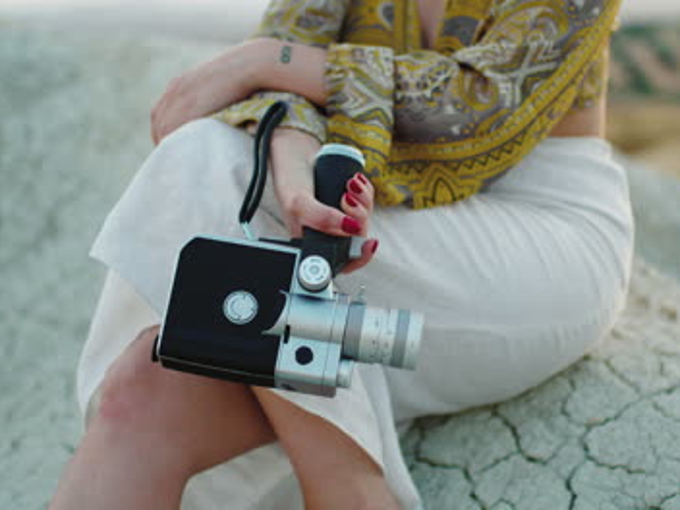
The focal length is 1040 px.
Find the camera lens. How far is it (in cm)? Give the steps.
Pixel: (383, 335)
Edges: (346, 329), (420, 342)
Size in pixels = sqrt((420 - 346)**2 + (342 - 329)**2) = 75 px
Physical size ~ 5.1 cm
Distance = focal length * physical size / size in pixels = 1040 * 5.1 / 75 = 70.7 cm
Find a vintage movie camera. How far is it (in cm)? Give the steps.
Pixel: (281, 300)
Edges: (161, 331), (420, 315)
Size in pixels = sqrt((420 - 161)**2 + (331 - 315)**2) = 259 px
Physical size ~ 17.9 cm
Distance = focal length * physical size / size in pixels = 1040 * 17.9 / 259 = 71.9 cm
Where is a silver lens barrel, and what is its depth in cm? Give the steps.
Pixel: (356, 329)
Edges: (284, 313), (420, 344)
Size in pixels = sqrt((420 - 284)**2 + (344 - 313)**2) = 139 px
Physical size ~ 9.5 cm
Distance = focal length * physical size / size in pixels = 1040 * 9.5 / 139 = 71.1 cm
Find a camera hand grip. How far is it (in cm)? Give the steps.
Pixel: (331, 196)
Edges: (333, 273), (339, 143)
Size in pixels = sqrt((339 - 333)**2 + (273 - 143)**2) = 130 px
Physical size ~ 9.5 cm
Distance = focal length * physical size / size in pixels = 1040 * 9.5 / 130 = 76.0 cm
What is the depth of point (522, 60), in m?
0.89
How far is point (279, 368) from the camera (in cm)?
71.0
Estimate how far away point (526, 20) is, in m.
0.89
